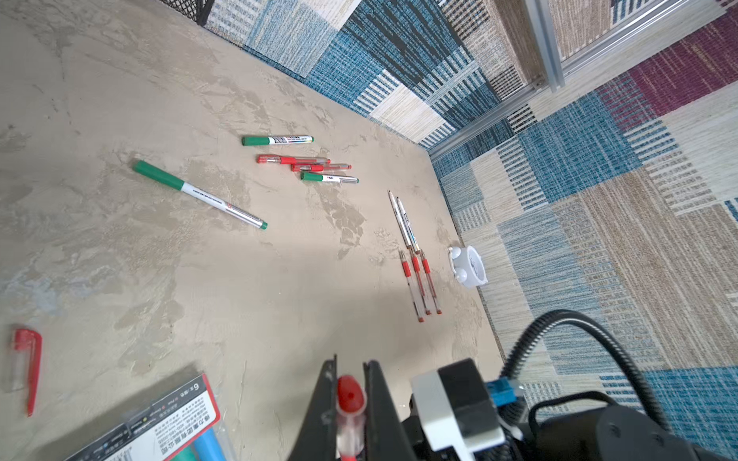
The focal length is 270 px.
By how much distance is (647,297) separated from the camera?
2.104 ft

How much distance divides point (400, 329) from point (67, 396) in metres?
0.405

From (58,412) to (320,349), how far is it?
0.744 ft

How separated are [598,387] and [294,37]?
991 millimetres

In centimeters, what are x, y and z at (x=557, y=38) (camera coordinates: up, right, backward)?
(43.2, 45.2, -66.1)

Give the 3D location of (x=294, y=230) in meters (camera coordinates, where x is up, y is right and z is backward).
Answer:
(0.000, -0.108, -0.375)

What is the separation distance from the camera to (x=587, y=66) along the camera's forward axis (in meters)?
0.724

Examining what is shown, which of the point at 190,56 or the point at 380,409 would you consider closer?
the point at 380,409

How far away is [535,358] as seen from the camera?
770 millimetres

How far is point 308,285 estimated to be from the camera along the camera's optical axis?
360mm

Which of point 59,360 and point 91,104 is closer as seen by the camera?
point 59,360

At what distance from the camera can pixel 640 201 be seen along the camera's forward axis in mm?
654

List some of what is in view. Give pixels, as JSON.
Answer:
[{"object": "red-topped clear pen cap", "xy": [350, 399]}]

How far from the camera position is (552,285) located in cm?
75.2

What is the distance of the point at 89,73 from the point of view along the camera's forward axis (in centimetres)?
24.8

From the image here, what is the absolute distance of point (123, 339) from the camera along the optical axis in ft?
0.673

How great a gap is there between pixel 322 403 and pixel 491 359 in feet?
2.528

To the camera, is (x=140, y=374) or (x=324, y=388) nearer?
(x=324, y=388)
